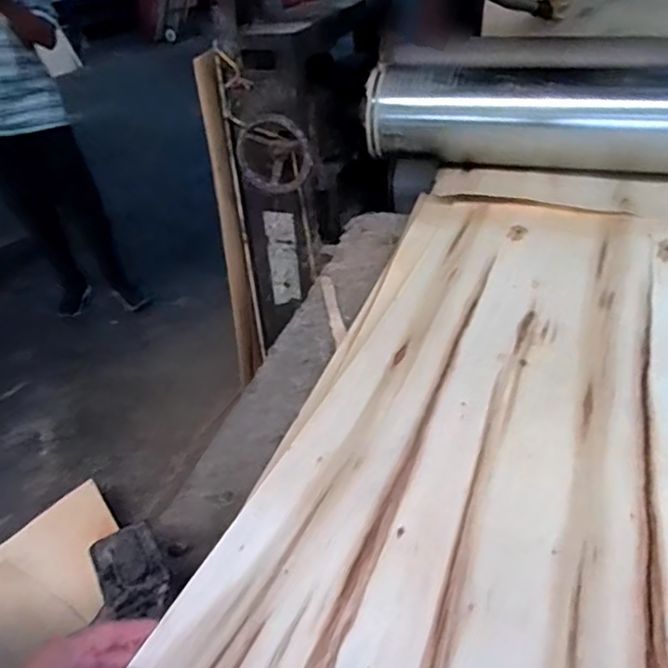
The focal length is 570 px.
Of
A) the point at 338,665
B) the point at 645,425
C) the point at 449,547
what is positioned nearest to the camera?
the point at 338,665

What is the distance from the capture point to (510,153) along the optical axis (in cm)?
128.0

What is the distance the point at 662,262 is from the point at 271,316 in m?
0.87

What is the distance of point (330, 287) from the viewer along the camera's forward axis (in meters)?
1.16

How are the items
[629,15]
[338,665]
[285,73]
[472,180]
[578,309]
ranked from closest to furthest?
1. [338,665]
2. [578,309]
3. [285,73]
4. [472,180]
5. [629,15]

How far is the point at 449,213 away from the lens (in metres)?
1.19

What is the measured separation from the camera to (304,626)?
19.68 inches

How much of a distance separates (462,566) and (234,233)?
973 millimetres

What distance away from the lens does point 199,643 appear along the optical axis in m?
0.47

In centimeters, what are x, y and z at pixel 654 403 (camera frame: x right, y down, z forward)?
(42.9, 9.3, 76.9)

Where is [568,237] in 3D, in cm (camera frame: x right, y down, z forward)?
(44.2, -18.1, 108.0)

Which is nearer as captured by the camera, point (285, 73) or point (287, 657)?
point (287, 657)

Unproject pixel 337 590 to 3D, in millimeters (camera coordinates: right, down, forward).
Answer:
(3, 238, 533)

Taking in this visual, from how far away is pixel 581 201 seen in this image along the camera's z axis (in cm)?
116.4

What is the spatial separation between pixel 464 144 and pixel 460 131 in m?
0.03

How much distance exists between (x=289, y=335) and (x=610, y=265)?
0.58m

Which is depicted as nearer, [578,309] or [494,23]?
[578,309]

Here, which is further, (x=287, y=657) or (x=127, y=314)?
(x=127, y=314)

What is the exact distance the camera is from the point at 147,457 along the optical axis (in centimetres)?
188.2

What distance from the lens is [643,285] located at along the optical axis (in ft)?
3.15

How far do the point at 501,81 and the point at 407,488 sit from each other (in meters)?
0.97

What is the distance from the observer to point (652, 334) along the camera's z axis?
87.2 cm

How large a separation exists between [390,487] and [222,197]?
0.86 m
